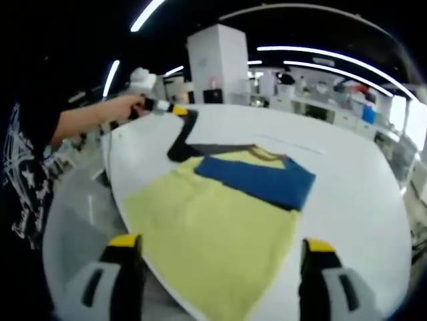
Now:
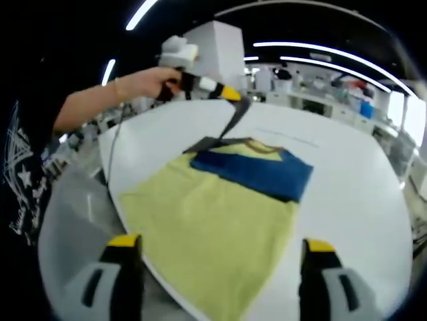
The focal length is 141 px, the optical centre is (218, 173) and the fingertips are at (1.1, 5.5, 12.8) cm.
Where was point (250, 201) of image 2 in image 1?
[253, 209]
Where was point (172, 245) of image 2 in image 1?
[174, 248]
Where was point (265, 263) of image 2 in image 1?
[267, 270]
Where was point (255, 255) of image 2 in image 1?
[256, 262]
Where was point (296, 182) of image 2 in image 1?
[298, 190]
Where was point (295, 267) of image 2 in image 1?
[295, 273]
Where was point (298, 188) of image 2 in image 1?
[300, 196]
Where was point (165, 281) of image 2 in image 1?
[167, 284]
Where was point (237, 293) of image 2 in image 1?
[238, 298]
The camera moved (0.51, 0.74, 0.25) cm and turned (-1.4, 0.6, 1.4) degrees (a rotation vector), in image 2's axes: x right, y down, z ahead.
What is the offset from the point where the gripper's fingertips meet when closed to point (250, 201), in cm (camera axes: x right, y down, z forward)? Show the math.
In image 1: (253, 209)
Lens distortion: small
With the camera's turn undone = (253, 209) rotated by (1.4, -0.6, -1.4) degrees = (252, 204)
Shift in y = 204 − 201 = 3 px, too small to triangulate
Depth by eye ≈ 26.0 cm
Right of the camera ≈ 6.1 cm
Down from the camera ≈ 5.3 cm
From the fingertips = (right, down, depth) − fingertips = (6.1, 5.3, 26.0) − (1.1, 5.5, 12.8) = (5.0, -0.2, 13.2) cm
Is that point where the fingertips would close? no
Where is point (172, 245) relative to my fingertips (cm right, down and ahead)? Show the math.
In image 1: (174, 248)
Lens distortion: too large to triangulate
Depth by eye ≈ 20.2 cm
Right of the camera ≈ -7.6 cm
Down from the camera ≈ 11.8 cm
From the fingertips = (right, down, depth) − fingertips = (-7.6, 11.8, 20.2) − (1.1, 5.5, 12.8) = (-8.7, 6.3, 7.4) cm
Is that point where the fingertips would close? no
